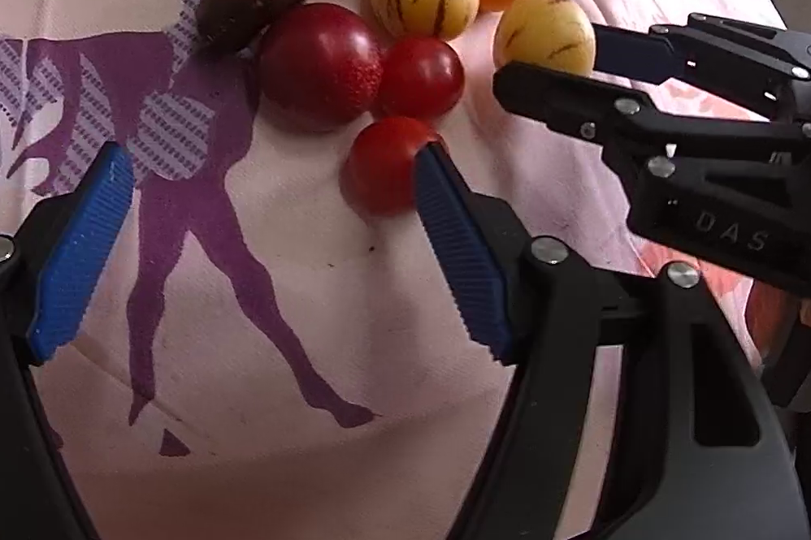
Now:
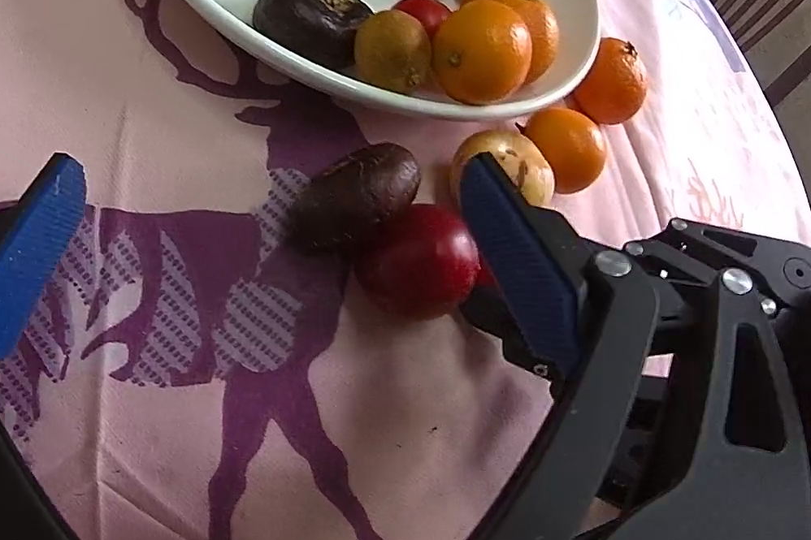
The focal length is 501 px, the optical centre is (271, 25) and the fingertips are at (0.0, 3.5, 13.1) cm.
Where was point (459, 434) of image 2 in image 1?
[401, 259]
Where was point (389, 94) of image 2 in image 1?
out of view
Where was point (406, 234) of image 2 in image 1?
[298, 29]
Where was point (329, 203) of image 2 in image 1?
out of view
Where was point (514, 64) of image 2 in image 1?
out of view
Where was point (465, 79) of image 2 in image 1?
out of view
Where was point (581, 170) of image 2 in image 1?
out of view
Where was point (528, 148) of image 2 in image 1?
out of view
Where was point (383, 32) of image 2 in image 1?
out of view
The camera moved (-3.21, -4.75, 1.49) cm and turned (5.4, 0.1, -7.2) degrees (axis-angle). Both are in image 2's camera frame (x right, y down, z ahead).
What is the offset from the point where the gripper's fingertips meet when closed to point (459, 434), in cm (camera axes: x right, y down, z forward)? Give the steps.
In image 1: (401, 259)
Lens distortion: too large to triangulate
Estimated depth ≈ 11.5 cm
Right of the camera ≈ 6.2 cm
Down from the camera ≈ 13.5 cm
From the fingertips = (right, down, depth) − fingertips = (6.2, 13.5, 11.5) − (0.0, 3.5, 13.1) = (6.2, 10.0, -1.6) cm
Between the fingers? no
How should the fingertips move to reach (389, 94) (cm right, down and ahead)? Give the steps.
In image 1: out of view, so can't triangulate
Estimated depth ≈ 15.0 cm
Right of the camera = (x − centre x) × depth ÷ focal length = (389 − 271) × 15.0 ÷ 501 = 3.5 cm
Down from the camera = (y − centre y) × depth ÷ focal length = (94 − 25) × 15.0 ÷ 501 = 2.1 cm
From the fingertips = (right, down, depth) − fingertips = (3.5, 2.1, 15.0) − (0.0, 3.5, 13.1) = (3.5, -1.4, 1.9) cm
Between the fingers? no
